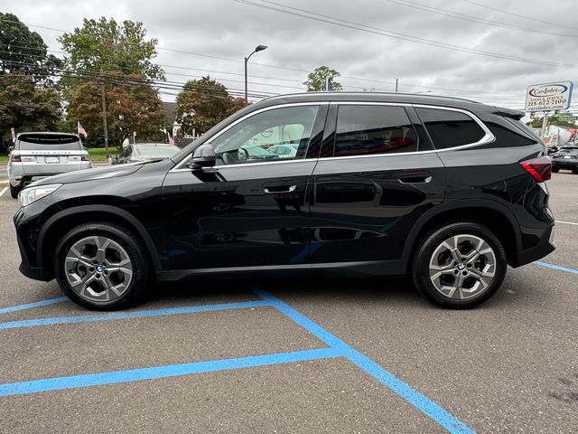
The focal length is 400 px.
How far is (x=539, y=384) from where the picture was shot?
242cm

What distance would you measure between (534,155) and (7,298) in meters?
4.97

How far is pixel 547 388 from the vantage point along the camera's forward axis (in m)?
2.39

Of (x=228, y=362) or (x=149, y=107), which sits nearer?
(x=228, y=362)

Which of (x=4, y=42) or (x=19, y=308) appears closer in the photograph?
(x=19, y=308)

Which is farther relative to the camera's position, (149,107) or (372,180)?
(149,107)

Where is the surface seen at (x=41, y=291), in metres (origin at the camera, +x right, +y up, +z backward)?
(-2.46, -0.74, -3.93)

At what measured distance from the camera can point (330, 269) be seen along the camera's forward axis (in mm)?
3396

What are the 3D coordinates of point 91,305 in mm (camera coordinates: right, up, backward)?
(-1703, -760, -3408)

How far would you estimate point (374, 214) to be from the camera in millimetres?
3322

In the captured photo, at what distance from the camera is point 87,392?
7.68ft

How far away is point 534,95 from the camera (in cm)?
3922

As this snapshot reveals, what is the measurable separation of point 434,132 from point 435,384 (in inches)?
80.8

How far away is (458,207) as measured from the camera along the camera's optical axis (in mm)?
3311

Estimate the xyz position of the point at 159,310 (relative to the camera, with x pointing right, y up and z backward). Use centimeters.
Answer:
(-115, -83, -349)

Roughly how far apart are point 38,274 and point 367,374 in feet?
9.19

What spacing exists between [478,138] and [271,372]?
2.58 meters

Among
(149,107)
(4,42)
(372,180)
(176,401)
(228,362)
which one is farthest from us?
(4,42)

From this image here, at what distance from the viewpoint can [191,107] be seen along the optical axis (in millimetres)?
46500

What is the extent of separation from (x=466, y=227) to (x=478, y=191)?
0.32m

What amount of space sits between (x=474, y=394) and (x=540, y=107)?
44.6m

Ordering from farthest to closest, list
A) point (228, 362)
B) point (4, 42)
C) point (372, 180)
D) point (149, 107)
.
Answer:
point (4, 42) > point (149, 107) > point (372, 180) > point (228, 362)

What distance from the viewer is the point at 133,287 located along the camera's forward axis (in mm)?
3377
